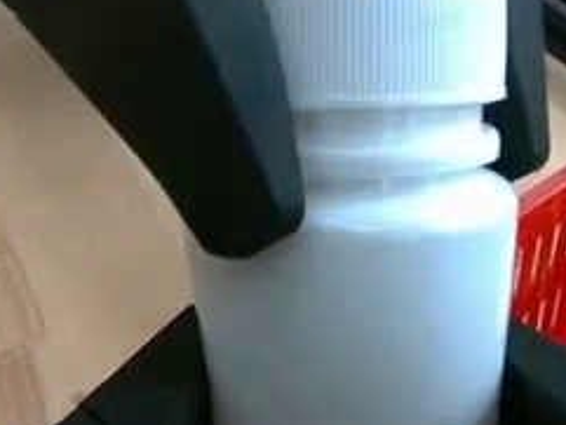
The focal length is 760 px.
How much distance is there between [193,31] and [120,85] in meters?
0.01

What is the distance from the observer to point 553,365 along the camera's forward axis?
0.278 ft

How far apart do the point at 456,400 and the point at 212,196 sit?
34 millimetres

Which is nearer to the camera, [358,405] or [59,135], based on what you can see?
[358,405]

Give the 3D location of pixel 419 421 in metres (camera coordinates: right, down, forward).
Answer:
(0.014, 0.021, 0.078)

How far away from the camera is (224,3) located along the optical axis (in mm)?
65

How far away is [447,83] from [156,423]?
0.04m

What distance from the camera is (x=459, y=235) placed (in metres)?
0.07

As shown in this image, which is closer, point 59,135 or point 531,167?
point 531,167

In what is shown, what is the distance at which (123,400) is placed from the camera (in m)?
0.08

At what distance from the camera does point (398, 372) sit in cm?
7.6

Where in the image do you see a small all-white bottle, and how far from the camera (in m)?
(353, 254), 0.072 m

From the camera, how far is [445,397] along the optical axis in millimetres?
79

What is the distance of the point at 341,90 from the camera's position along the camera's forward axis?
0.07 meters

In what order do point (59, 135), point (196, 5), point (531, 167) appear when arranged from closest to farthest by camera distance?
1. point (196, 5)
2. point (531, 167)
3. point (59, 135)

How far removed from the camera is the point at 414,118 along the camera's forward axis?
7.3 cm

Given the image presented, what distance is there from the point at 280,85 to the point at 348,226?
0.01 metres

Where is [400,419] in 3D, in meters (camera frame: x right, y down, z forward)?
(0.012, 0.021, 0.077)
